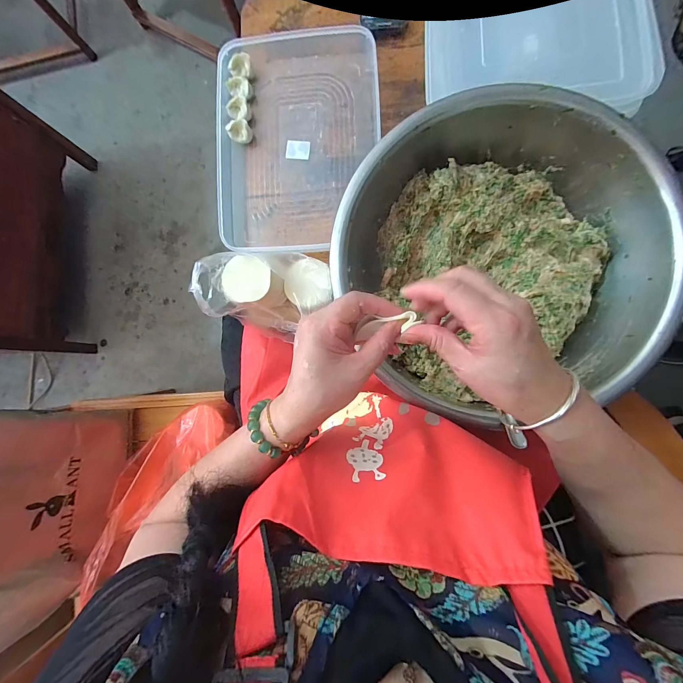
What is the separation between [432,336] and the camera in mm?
250

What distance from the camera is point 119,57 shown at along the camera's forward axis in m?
1.248

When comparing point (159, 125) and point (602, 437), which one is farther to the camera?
point (159, 125)

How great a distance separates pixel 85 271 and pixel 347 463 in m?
1.306

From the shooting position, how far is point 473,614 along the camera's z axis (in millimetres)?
177

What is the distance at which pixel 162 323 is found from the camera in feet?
3.659

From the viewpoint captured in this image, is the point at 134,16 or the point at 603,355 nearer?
the point at 603,355

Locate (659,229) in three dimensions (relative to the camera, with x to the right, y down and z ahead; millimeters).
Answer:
(361, -126, 359)

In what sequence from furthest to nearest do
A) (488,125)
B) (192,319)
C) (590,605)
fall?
(192,319)
(488,125)
(590,605)

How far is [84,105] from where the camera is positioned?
124.1 cm

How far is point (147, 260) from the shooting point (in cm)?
113.3

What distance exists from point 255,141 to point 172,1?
1.274 metres

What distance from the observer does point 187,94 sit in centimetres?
111.8

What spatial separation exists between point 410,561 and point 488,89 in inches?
19.04

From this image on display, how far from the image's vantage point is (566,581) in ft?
0.648

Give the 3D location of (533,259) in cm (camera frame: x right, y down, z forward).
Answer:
(24.8, -10.5, 40.9)

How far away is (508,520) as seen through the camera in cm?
21.7

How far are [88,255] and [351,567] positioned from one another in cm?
139.9

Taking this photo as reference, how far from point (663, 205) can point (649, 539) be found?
343 mm

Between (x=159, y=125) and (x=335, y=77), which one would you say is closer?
(x=335, y=77)

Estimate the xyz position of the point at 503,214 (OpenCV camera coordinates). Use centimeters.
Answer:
(21.0, -16.4, 41.4)

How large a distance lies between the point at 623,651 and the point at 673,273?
1.226ft

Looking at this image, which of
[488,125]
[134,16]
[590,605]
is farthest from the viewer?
[134,16]
